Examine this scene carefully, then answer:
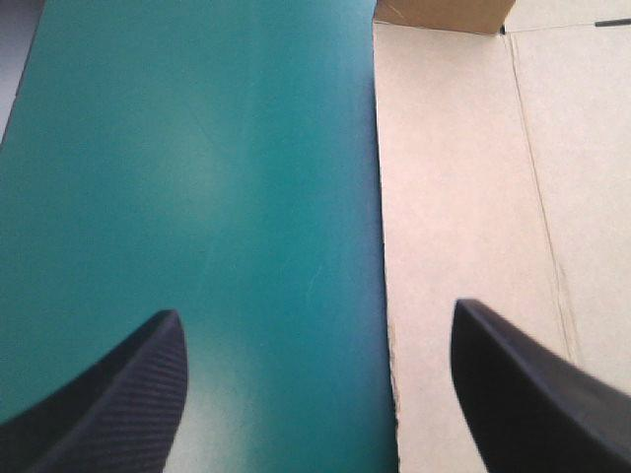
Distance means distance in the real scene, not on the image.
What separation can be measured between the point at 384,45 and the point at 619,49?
163 mm

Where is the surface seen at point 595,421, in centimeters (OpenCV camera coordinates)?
(3.9, 2.9, 6.8)

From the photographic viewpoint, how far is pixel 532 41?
35.6 centimetres

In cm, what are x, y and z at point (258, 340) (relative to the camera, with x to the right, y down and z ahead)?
(-3.2, 7.8, 29.6)

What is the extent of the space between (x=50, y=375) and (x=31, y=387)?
0.044 ft

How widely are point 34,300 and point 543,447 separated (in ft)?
1.087

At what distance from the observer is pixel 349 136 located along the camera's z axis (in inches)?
13.57

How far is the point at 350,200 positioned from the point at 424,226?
0.051 m

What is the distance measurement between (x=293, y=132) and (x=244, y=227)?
79mm

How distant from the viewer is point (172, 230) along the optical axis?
1.091 feet

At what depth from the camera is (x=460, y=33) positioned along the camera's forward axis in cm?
36.6

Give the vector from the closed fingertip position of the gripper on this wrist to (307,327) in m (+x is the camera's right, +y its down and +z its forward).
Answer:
(-0.004, 0.039, 0.175)

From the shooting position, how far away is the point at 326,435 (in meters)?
0.271

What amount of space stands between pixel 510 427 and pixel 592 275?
0.236 metres

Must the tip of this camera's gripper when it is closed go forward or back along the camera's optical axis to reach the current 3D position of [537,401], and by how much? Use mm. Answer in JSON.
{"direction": "back", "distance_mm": 42}

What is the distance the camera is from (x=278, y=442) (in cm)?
27.3

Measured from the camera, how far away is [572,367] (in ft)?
0.281

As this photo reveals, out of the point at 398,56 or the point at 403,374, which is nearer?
the point at 403,374

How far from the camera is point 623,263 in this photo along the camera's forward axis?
0.288 metres

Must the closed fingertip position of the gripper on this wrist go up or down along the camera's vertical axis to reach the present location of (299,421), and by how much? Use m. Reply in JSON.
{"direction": "down", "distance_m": 0.086}

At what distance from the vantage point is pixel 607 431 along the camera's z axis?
0.065 metres

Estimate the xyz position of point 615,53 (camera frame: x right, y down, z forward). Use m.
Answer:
(0.212, -0.111, 0.344)

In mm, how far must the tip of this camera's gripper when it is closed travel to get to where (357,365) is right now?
175
